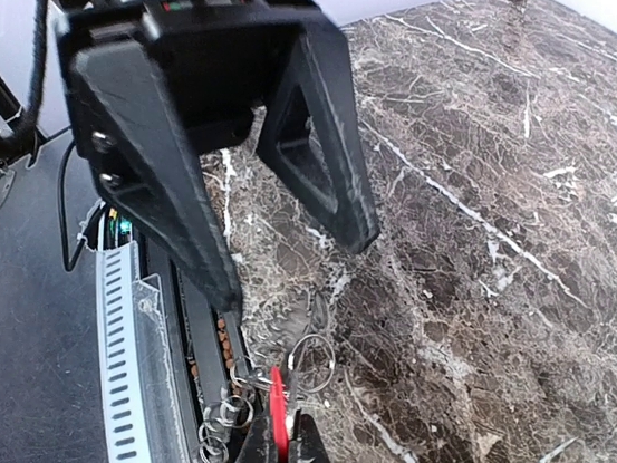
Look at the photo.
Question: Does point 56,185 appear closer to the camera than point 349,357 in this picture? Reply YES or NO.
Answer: NO

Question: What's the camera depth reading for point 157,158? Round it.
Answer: Point 157,158 sits about 9 centimetres away.

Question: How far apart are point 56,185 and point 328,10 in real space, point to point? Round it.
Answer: approx 52 centimetres

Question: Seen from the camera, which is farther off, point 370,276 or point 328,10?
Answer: That would be point 328,10.

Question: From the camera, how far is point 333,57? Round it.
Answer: That's 12 centimetres.

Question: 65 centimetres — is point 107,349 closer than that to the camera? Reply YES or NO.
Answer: YES

